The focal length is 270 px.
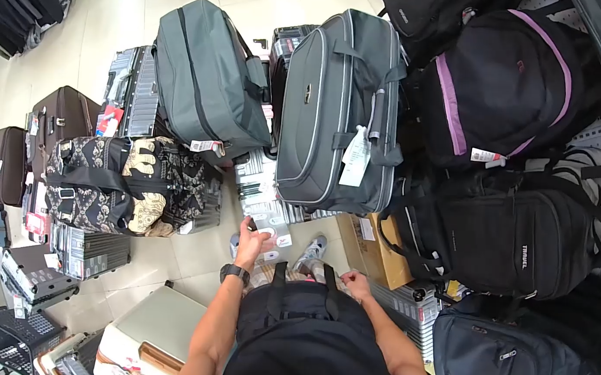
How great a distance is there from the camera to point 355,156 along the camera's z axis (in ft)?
1.869

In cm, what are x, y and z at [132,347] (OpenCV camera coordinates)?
(-55.1, 53.9, 63.9)

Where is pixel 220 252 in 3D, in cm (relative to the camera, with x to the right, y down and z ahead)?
(-44.1, 36.2, 140.3)

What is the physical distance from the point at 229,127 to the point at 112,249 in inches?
37.42

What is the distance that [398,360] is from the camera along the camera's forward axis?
408mm

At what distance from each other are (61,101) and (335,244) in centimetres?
159.7

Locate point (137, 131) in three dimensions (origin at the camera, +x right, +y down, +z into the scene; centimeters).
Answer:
(-56.7, -20.1, 79.5)

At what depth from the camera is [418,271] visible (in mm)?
940

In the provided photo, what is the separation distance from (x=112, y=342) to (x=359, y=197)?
0.909 m

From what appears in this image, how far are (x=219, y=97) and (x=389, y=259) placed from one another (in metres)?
0.846

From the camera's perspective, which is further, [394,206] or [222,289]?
[394,206]

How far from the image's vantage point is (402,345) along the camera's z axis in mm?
442

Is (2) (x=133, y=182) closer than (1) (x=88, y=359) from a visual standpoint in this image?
Yes

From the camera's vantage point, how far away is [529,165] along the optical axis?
50.9 cm

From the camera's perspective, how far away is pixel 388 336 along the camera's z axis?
1.574 feet

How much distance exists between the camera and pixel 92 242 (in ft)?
2.824

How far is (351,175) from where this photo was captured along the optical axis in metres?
0.582

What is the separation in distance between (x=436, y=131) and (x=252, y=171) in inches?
23.05

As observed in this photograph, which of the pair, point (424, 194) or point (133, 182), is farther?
point (424, 194)

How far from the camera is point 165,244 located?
1359mm

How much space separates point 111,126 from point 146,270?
915 mm

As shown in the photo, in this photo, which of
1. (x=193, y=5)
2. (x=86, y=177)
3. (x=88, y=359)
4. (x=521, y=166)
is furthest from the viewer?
(x=88, y=359)

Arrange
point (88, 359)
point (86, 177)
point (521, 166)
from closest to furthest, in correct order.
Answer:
point (86, 177), point (521, 166), point (88, 359)
